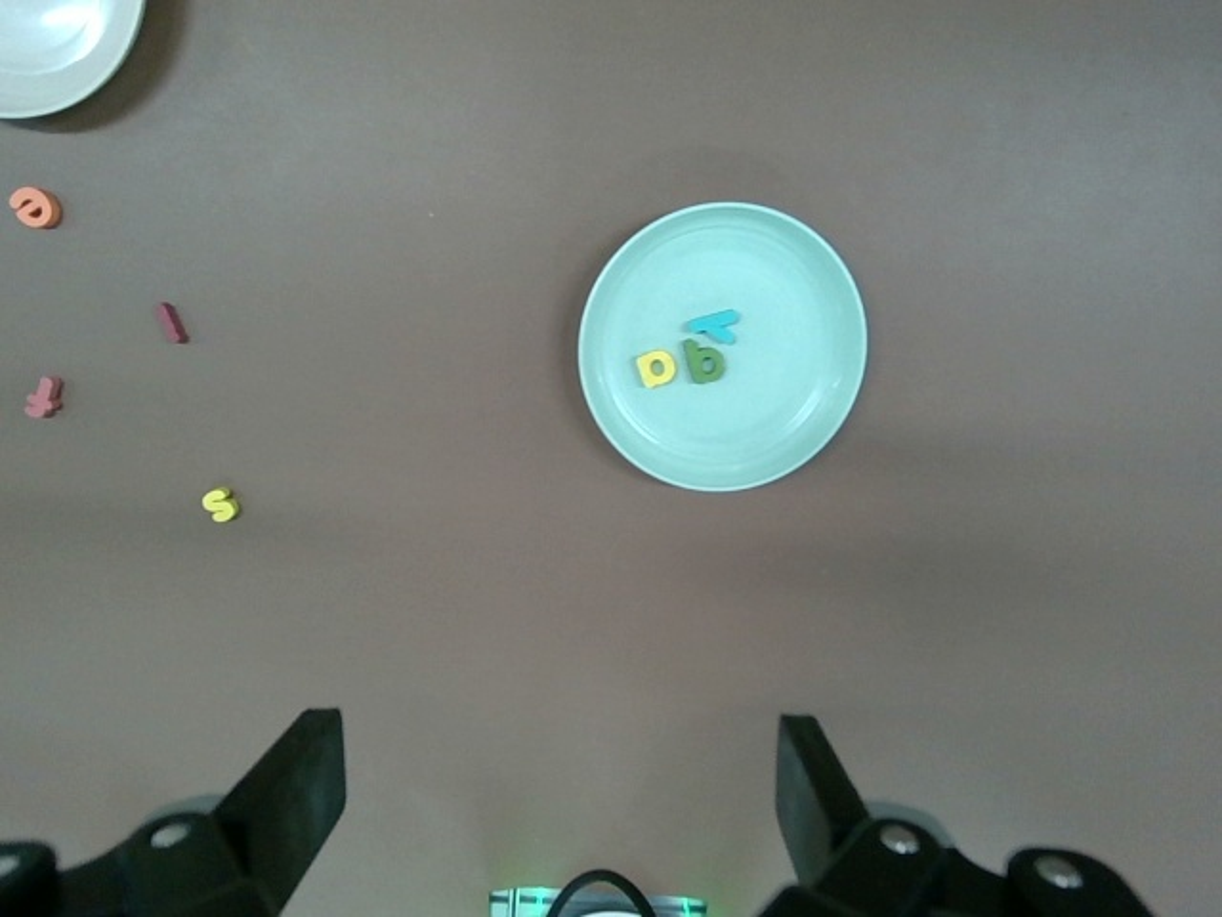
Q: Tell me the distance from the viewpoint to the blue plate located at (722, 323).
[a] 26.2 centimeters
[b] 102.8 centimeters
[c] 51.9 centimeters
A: [c]
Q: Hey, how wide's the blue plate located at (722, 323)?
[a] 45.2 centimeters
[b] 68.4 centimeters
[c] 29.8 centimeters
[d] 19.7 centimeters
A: [d]
